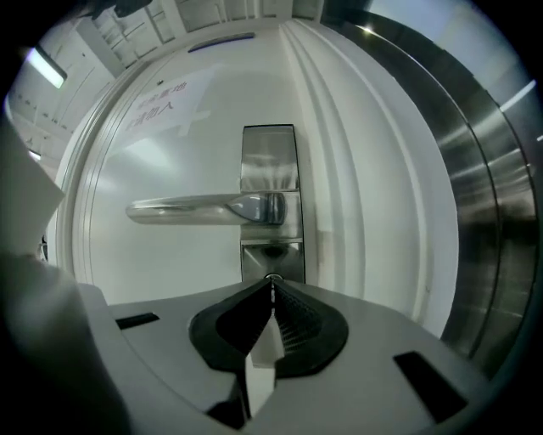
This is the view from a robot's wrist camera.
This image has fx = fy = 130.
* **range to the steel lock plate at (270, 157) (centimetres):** 14.6
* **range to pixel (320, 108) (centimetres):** 12.9
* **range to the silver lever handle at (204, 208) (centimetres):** 7.7
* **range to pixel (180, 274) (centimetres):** 13.8
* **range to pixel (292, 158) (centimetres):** 14.5
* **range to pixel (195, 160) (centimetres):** 15.6
